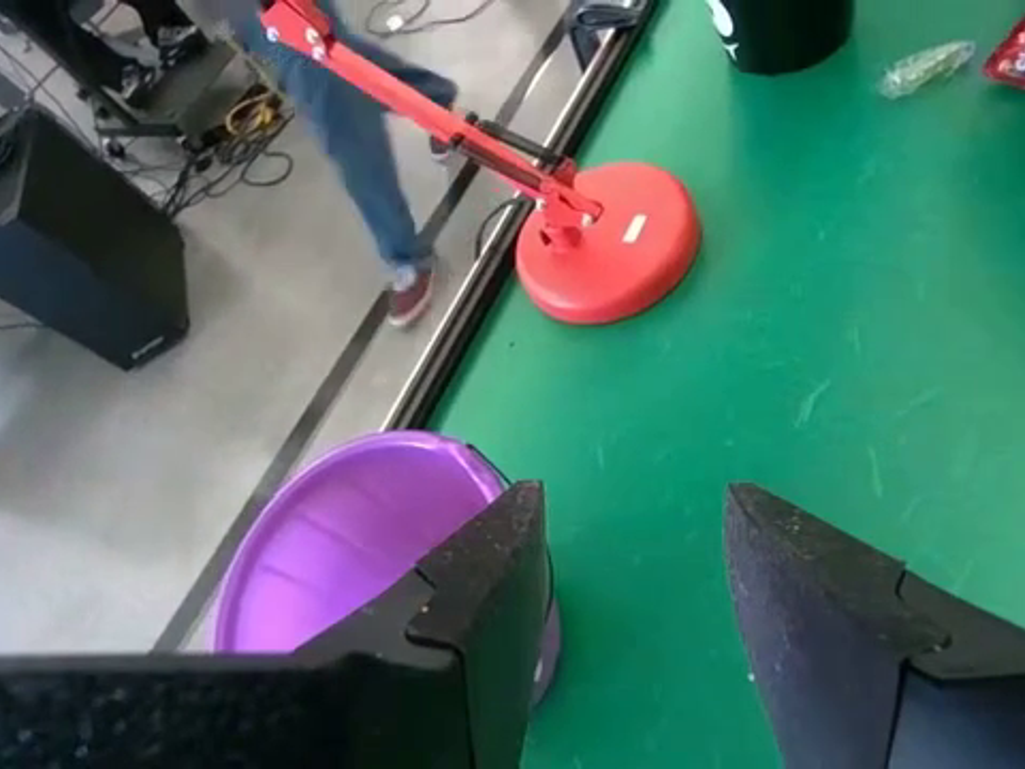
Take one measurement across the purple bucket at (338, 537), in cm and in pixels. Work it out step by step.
Physical size: about 15.4 cm
Opposite edges: (215, 632), (455, 440)
Size in the image = sqrt((455 - 215)^2 + (632 - 440)^2) = 307 px
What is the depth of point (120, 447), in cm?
207.6
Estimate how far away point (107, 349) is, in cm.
214.9
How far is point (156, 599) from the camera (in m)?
1.709
